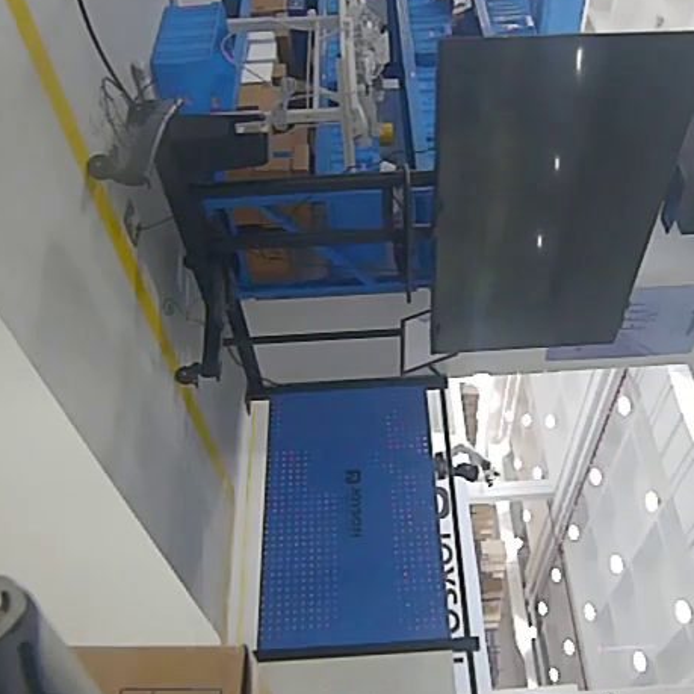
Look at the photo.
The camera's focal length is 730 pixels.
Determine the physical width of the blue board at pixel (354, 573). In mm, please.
855 millimeters
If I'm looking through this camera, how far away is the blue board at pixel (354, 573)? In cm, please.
345.2 centimeters
